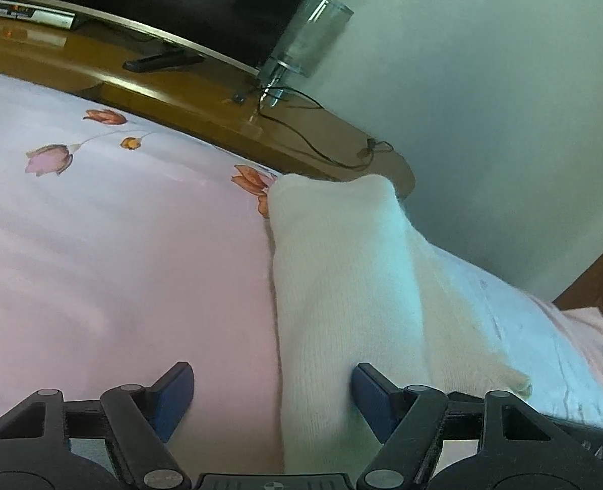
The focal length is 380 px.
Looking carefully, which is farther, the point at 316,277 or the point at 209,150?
the point at 209,150

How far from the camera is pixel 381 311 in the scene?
172 millimetres

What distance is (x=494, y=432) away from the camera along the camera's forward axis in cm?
6.9

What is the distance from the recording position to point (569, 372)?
1.475ft

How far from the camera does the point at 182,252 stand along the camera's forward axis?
0.198m

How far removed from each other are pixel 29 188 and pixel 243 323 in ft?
0.454

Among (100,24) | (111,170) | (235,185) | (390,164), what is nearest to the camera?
(111,170)

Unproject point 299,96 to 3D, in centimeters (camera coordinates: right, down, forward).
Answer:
(-0.2, -38.9, 94.0)

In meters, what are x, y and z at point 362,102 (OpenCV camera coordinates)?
(0.170, -0.396, 0.989)

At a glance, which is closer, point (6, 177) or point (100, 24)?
point (6, 177)

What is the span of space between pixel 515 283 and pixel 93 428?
179.9cm

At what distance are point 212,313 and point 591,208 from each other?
175.8 centimetres

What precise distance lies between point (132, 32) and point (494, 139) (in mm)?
1073

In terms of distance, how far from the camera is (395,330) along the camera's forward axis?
16.8 cm

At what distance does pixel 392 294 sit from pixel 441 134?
3.398 feet

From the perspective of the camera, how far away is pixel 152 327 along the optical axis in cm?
15.3

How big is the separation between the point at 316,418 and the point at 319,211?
127 millimetres

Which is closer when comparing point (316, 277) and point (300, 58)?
point (316, 277)

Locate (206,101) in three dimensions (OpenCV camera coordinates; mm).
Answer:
(-159, -252, 610)

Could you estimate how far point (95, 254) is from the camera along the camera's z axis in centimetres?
16.1

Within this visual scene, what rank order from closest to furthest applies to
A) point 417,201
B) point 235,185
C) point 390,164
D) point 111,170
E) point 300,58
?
point 111,170
point 235,185
point 300,58
point 390,164
point 417,201

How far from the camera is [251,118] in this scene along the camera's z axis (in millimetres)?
653

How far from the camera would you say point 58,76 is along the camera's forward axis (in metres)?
0.458
